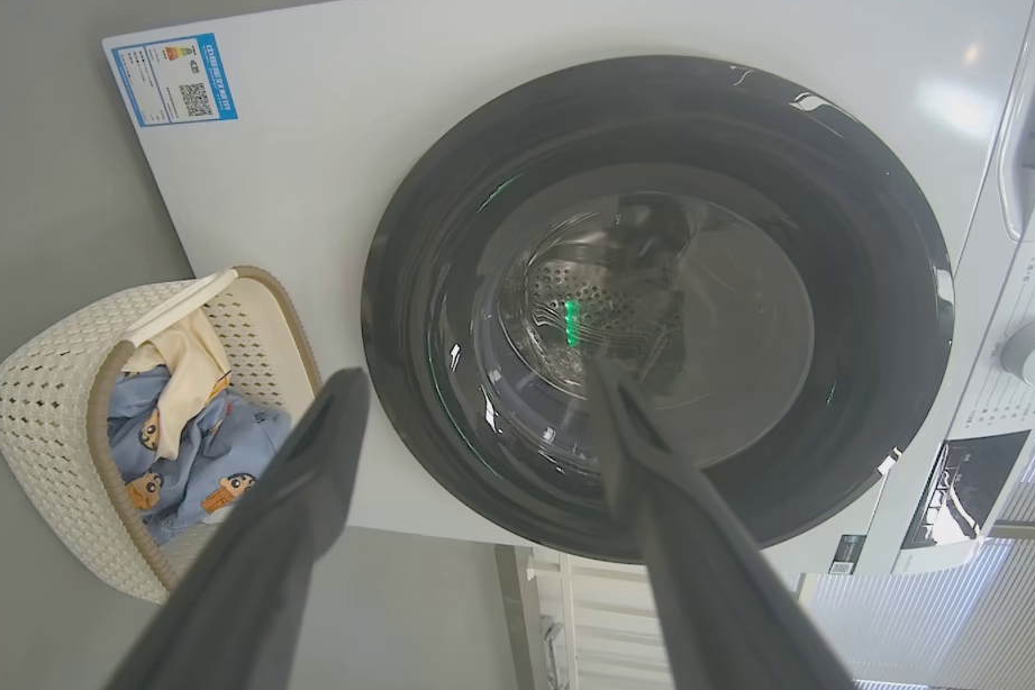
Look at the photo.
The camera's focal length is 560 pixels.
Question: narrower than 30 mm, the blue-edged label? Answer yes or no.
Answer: No

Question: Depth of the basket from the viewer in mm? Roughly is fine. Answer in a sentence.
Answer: The camera sees the basket at a depth of 360 mm.

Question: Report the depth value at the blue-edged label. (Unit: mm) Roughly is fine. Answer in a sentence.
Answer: The camera's distance to the blue-edged label comes out to 457 mm.

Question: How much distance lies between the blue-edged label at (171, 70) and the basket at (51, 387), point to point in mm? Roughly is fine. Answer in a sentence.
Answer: A straight line from the blue-edged label at (171, 70) to the basket at (51, 387) would be 264 mm long.

